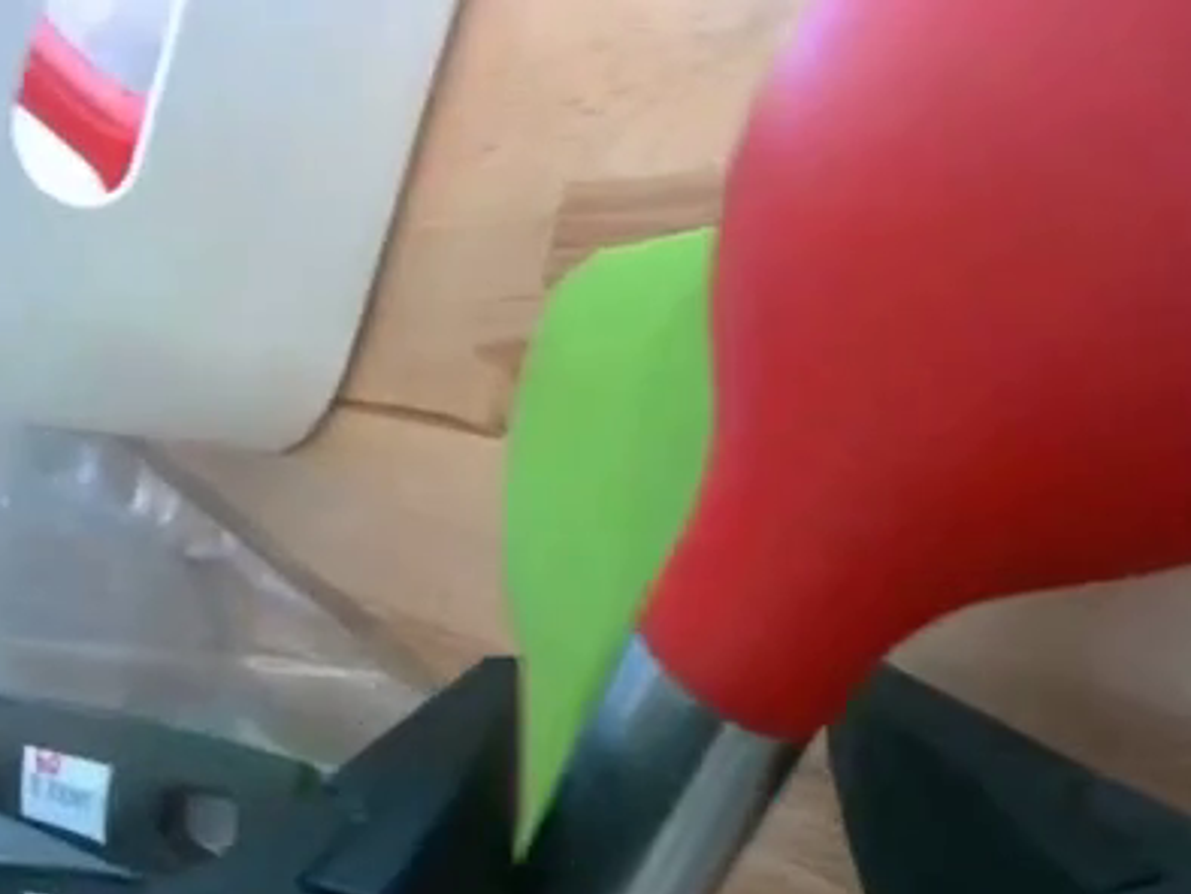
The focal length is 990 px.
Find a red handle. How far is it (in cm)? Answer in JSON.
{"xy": [77, 101], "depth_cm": 21.1}
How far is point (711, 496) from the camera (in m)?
0.08
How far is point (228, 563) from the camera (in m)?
0.22
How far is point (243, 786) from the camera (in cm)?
14.3
